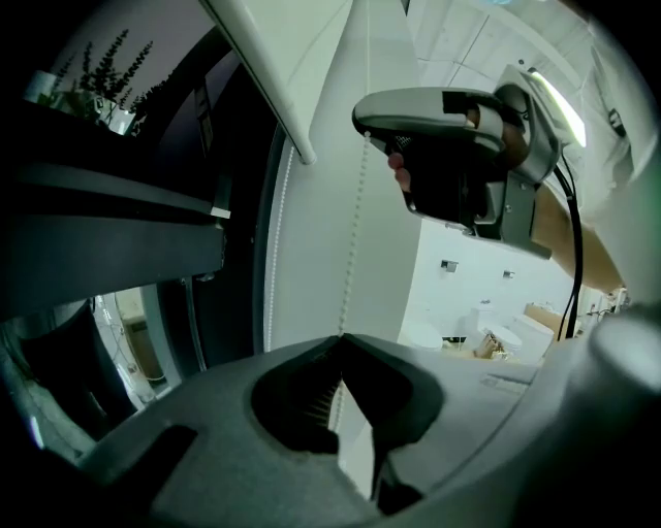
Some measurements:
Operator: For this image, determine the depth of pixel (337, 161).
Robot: 22.6 cm.
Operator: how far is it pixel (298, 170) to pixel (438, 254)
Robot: 190.2 cm.
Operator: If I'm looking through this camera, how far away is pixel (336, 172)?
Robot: 23.2 cm.
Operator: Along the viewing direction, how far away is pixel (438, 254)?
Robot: 162.9 cm.
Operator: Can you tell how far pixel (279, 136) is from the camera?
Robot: 19.1 cm.
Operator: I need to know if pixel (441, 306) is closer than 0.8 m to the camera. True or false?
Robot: False.
